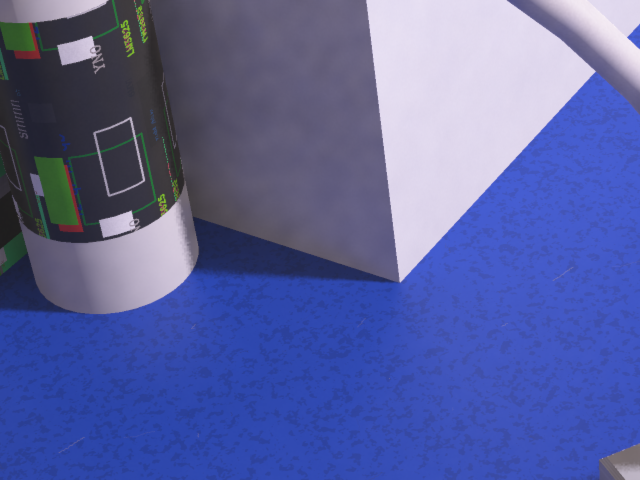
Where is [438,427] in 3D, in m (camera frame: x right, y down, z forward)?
(0.047, 0.075, 0.734)

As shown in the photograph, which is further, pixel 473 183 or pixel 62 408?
pixel 473 183

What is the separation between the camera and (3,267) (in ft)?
2.779

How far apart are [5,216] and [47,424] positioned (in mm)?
119

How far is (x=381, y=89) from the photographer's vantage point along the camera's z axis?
75.1cm

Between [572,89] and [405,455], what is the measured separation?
259 mm

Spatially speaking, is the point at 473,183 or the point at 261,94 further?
the point at 473,183

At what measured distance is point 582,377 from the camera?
0.747 metres

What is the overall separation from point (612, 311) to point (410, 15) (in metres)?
0.151

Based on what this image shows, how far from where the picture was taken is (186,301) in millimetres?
817

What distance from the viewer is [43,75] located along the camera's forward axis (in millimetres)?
741

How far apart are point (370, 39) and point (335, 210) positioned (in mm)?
99

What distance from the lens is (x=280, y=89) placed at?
2.564 ft

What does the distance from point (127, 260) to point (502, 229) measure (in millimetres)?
169

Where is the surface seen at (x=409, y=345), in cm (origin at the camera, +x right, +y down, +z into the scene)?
(3.8, 4.4, 77.5)

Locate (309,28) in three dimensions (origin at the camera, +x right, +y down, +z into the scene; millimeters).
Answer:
(-4, -86, 750)

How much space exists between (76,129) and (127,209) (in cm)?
4.7

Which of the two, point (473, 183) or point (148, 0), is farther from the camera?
point (473, 183)

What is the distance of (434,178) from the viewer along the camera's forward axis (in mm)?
810

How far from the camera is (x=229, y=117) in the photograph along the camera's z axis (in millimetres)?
811

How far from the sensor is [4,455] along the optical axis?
75.1 centimetres
